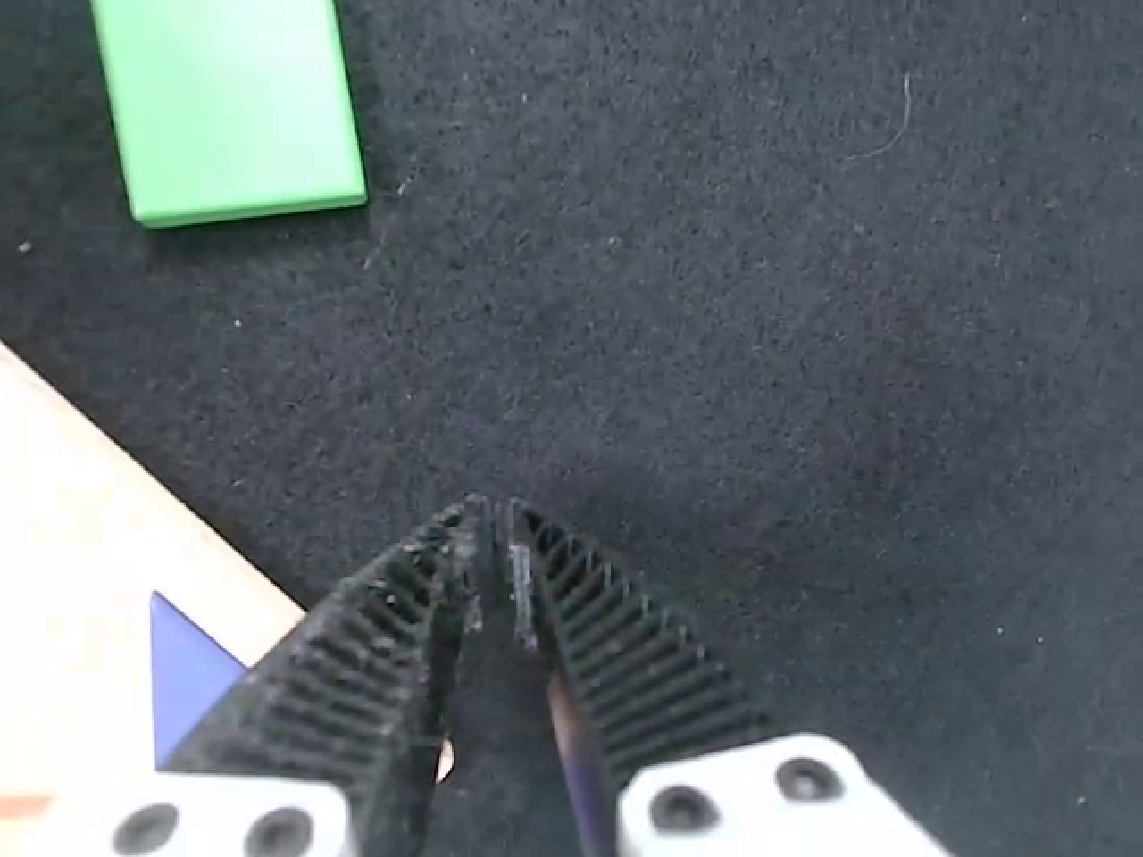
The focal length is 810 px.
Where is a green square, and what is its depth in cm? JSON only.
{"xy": [229, 108], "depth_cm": 12.7}
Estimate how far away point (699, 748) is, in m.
0.083
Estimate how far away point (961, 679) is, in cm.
17.6
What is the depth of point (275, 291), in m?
0.140
